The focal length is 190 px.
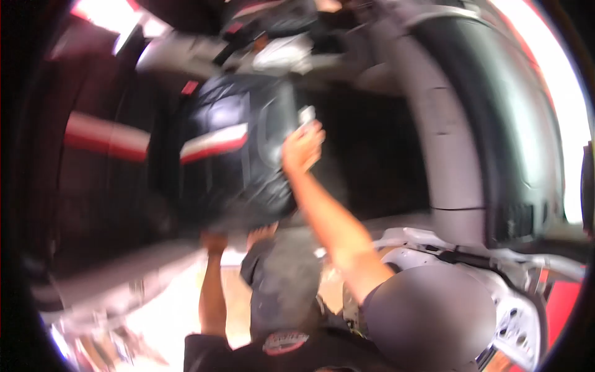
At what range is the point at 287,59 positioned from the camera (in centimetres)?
52.1

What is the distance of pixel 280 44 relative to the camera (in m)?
0.519

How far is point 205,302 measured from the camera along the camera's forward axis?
37.5cm

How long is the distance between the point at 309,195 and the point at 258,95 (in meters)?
0.332

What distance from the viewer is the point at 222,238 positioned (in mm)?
554

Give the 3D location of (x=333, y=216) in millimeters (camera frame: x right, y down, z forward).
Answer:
(53, 47, 331)

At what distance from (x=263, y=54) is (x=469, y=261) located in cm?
90.3

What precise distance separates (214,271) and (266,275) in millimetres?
348

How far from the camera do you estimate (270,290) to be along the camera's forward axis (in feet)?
0.836

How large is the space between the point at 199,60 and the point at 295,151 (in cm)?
47.7

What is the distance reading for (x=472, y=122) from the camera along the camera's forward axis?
0.751 ft

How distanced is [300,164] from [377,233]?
481 millimetres

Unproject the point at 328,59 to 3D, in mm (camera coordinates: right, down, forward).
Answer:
(85, -432, 521)

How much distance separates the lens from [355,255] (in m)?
0.269

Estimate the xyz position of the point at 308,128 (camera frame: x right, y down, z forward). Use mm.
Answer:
(15, -163, 488)

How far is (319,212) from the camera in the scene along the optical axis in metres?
0.347

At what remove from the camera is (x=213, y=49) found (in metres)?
0.479

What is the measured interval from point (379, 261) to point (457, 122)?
0.298m
